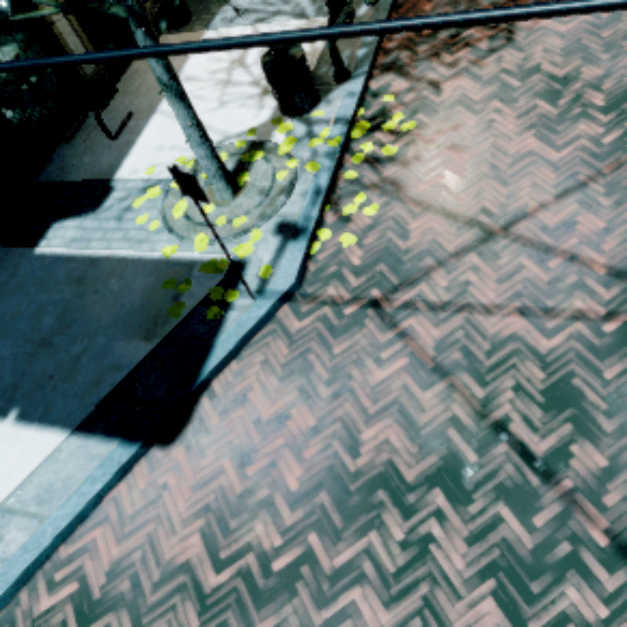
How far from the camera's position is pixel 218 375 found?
7.38 meters

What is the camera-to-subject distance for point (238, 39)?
1.36 meters

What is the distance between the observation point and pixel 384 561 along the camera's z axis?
232 inches

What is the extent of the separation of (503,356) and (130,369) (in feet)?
12.6

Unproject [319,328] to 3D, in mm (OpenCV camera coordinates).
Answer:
(63, 105, 7337)

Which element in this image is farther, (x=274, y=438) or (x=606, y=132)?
(x=606, y=132)

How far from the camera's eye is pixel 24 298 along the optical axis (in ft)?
28.8

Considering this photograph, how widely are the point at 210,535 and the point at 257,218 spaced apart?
3573mm

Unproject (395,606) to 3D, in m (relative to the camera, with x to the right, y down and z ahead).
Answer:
(0.61, 2.12, 5.70)

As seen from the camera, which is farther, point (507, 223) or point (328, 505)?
point (507, 223)

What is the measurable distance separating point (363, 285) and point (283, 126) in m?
3.00

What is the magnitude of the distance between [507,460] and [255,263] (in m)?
3.45

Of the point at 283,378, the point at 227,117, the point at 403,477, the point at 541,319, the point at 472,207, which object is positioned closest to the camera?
the point at 403,477

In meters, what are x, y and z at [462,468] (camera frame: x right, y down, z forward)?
(1.24, 1.23, 6.10)

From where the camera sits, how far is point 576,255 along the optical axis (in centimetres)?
691

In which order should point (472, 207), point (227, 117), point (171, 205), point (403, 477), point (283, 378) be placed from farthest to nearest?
point (227, 117) → point (171, 205) → point (472, 207) → point (283, 378) → point (403, 477)

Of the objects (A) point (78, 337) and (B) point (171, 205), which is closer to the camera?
(A) point (78, 337)

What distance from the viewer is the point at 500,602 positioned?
5498mm

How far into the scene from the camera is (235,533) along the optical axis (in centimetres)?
639

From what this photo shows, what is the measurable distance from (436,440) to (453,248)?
83.8 inches

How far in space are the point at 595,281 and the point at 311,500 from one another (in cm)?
334

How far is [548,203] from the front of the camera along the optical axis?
290 inches

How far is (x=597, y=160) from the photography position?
7.50 metres
